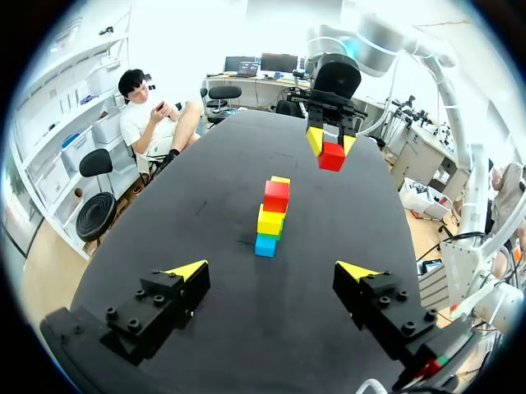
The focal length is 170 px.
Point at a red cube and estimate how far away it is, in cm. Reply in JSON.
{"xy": [276, 190], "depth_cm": 21.7}
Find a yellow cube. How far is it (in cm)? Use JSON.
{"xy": [269, 221], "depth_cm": 22.1}
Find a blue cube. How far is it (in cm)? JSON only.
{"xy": [265, 245], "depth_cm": 26.0}
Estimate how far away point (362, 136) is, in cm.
70.4
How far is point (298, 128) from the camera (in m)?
0.655
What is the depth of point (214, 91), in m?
1.344
